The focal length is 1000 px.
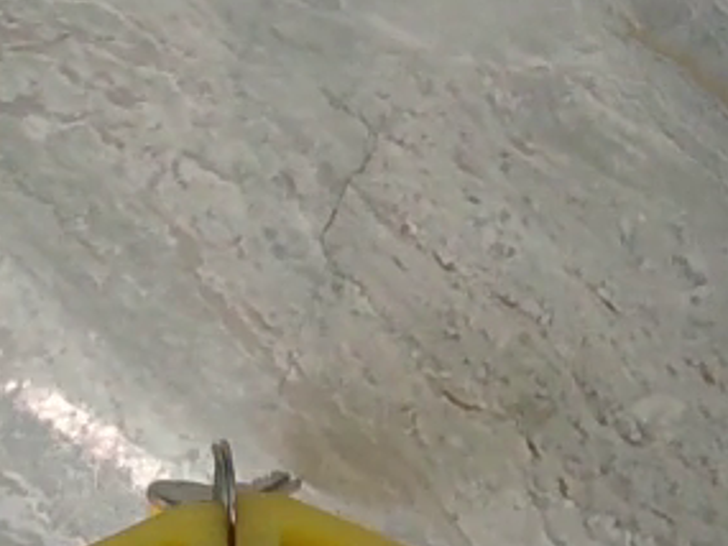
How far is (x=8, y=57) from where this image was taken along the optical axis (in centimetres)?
16.4

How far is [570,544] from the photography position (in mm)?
156

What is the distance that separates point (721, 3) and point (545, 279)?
0.047m

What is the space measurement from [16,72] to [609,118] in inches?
3.81

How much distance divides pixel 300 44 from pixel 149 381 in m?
0.060

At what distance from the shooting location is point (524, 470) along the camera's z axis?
0.511 ft

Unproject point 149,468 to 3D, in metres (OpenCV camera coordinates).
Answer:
(-0.035, 0.032, 0.165)

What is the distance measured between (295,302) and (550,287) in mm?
39

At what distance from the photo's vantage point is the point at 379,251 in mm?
157

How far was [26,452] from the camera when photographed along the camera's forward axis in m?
0.168

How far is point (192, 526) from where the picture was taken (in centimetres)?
8.5

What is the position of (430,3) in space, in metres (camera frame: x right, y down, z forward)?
(0.010, -0.042, 0.153)

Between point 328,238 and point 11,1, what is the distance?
0.069m

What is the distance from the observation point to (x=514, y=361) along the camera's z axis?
155mm

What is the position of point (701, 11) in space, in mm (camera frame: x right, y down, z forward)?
(48, -38, 148)

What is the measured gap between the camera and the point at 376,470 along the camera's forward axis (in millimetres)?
159

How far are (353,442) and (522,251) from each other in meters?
0.039

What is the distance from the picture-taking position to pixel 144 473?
6.49 inches
